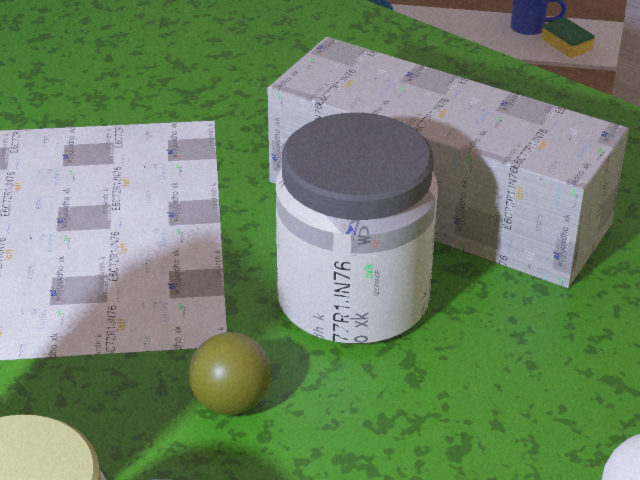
1. Work out which of the spot at pixel (53, 457) and the box at (486, 154) is closer to the camera.
The spot at pixel (53, 457)
2. Work out which of the spot at pixel (515, 119) and the ball at (229, 373) is closer to the camera.
The ball at (229, 373)
3. Work out which of the spot at pixel (337, 305) and the spot at pixel (129, 125) is closer to the camera.
The spot at pixel (337, 305)
4. Range to the jar at (355, 227)?
65.1 cm
